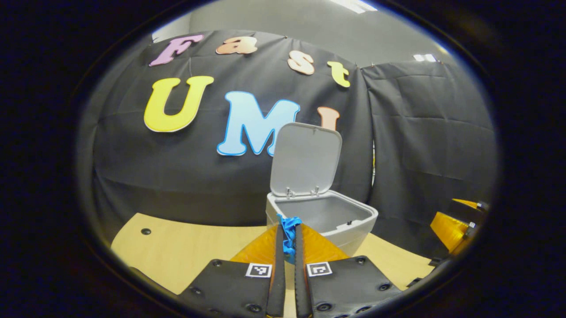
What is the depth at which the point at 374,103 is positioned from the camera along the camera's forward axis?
2.860 ft

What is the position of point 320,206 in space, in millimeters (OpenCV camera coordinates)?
(126, 162, 435)

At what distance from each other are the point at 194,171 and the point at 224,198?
0.194 m

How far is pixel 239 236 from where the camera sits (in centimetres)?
50.5

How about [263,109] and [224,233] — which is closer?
[224,233]

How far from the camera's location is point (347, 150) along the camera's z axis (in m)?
0.852

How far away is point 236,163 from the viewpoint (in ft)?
1.948

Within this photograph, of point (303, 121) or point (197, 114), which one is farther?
point (303, 121)

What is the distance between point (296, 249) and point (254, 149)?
22.97 inches

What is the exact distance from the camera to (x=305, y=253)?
0.081 metres

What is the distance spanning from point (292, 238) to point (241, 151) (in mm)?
548

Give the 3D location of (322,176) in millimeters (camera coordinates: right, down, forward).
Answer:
(125, 47, 434)

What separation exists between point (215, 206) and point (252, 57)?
0.918 metres

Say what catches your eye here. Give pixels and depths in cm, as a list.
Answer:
- blue crumpled paper [289, 240]: 11.0 cm
- grey desktop bin [349, 236]: 20.9 cm

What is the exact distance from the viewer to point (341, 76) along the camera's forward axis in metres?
0.843

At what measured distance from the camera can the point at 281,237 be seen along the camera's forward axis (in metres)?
0.108

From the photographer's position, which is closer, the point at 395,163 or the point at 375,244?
the point at 375,244

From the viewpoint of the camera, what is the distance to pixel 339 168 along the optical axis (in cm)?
84.4
